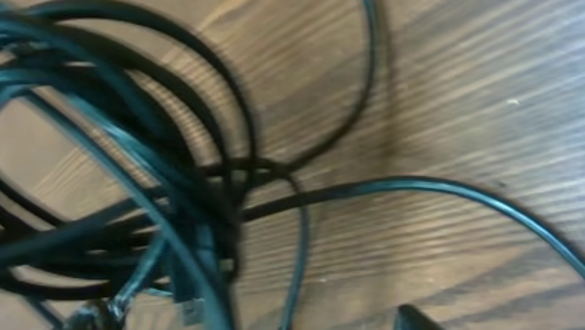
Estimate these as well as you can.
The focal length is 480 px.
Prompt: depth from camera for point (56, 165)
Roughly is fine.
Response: about 482 mm

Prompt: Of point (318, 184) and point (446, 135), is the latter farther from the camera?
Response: no

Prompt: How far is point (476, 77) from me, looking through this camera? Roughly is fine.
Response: about 170 mm

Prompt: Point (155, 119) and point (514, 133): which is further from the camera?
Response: point (514, 133)

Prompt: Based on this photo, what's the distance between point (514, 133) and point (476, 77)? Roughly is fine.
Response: about 24 mm

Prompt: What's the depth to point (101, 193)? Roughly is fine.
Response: about 400 mm

